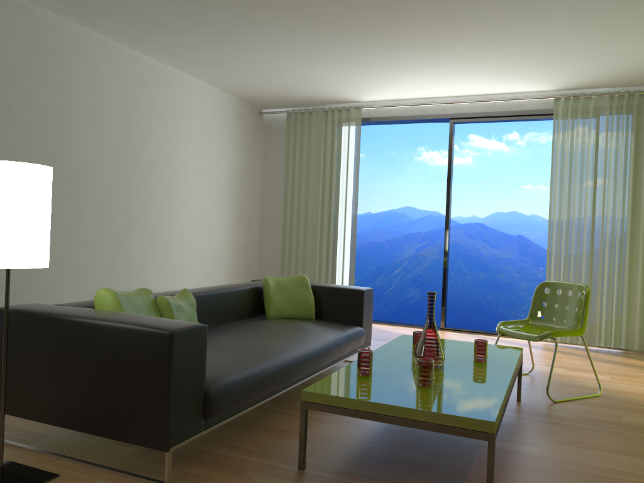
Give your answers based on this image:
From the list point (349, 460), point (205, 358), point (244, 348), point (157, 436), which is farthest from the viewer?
point (244, 348)

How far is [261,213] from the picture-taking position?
732 cm

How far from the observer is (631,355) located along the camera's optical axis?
5365 mm

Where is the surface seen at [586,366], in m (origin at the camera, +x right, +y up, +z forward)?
(2.26, -1.07, 4.77)

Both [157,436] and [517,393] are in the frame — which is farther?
[517,393]

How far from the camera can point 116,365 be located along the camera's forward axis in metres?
2.27

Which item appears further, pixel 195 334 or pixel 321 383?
pixel 321 383

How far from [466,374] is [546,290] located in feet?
11.2

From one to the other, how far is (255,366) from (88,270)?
2.51 m

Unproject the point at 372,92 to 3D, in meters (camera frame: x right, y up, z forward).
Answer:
(0.56, 1.65, 6.16)

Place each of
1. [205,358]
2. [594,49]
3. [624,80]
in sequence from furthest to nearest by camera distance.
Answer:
[624,80]
[594,49]
[205,358]

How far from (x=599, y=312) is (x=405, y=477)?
4041 mm

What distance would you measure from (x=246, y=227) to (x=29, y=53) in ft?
11.1

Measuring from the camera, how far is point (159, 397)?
219cm

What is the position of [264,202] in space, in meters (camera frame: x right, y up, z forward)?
(-0.75, 0.52, 7.31)

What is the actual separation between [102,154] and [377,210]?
8.43 metres

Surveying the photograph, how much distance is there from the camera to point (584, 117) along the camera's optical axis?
571cm

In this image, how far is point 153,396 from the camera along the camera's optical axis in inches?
86.6

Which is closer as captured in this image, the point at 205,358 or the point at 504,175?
the point at 205,358

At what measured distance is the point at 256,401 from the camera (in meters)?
2.82

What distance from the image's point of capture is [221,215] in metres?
6.48

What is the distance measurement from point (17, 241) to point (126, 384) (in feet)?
2.27

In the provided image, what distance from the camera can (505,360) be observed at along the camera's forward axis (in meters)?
3.21
